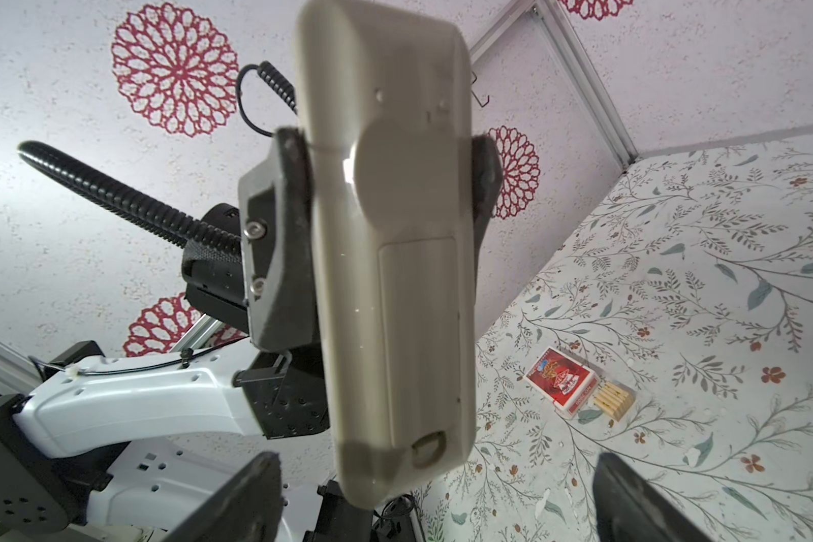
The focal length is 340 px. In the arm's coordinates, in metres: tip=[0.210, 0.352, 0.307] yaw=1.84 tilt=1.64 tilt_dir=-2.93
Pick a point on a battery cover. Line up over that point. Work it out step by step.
Battery cover: at (417, 340)
Spot straight below the gripper: below the image
Offset right in the image: about 0.017 m
Offset up in the image: about 0.016 m
Image right, in the arm's axes = (cos(yaw), sin(yaw)) = (cos(1.84), sin(1.84)) = (-0.266, 0.964)
Image up, in the arm's axes = (-sin(yaw), cos(yaw)) = (-0.964, -0.266)
Move = offset right * image right + offset up * image up = 0.017 * (-0.266, 0.964) + 0.016 * (-0.964, -0.266) = (-0.020, 0.012) m
Target = tip + move = (0.210, 0.352) + (-0.020, 0.012) = (0.190, 0.364) m
Distance to move = sqrt((-0.020)^2 + 0.012^2) = 0.023 m
Lined up to begin with (within 0.02 m)? 0.023 >= 0.02, so no
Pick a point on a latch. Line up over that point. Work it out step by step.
Latch: at (429, 446)
Spot straight below the gripper: below the image
Offset right in the image: about -0.003 m
Offset up in the image: about 0.011 m
Image right, in the arm's axes = (cos(yaw), sin(yaw)) = (cos(1.84), sin(1.84)) = (-0.266, 0.964)
Image up, in the arm's axes = (-sin(yaw), cos(yaw)) = (-0.964, -0.266)
Move = offset right * image right + offset up * image up = -0.003 * (-0.266, 0.964) + 0.011 * (-0.964, -0.266) = (-0.010, -0.006) m
Target = tip + move = (0.210, 0.352) + (-0.010, -0.006) = (0.200, 0.346) m
Distance to move = sqrt((-0.010)^2 + (-0.006)^2) = 0.012 m
Lined up to begin with (within 0.02 m)? 0.012 < 0.02, so yes
